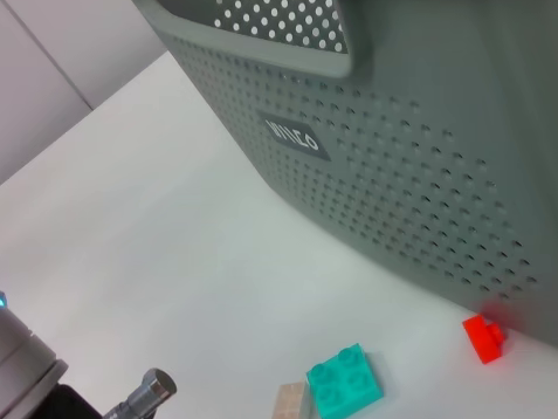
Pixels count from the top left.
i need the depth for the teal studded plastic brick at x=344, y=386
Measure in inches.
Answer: 13.6 in.
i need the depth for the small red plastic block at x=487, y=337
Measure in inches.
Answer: 12.7 in.
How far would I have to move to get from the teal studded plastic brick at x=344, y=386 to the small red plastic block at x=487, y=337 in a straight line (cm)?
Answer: 7.4 cm.
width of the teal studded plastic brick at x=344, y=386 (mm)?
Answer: 32 mm.
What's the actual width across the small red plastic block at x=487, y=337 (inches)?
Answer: 0.5 in.
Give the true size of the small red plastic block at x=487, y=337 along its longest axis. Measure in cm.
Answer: 2.0 cm.
